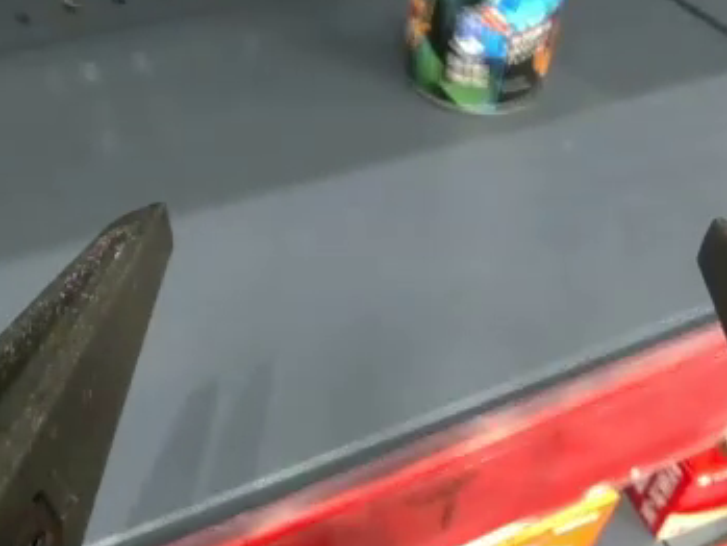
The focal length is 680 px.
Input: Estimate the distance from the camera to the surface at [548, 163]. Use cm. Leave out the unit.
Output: 29.6
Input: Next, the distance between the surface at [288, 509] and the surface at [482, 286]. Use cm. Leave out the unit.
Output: 10.7
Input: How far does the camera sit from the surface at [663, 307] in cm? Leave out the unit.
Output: 23.7
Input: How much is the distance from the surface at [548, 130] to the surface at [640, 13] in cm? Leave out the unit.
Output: 13.6
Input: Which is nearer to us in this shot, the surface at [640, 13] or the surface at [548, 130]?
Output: surface at [548, 130]
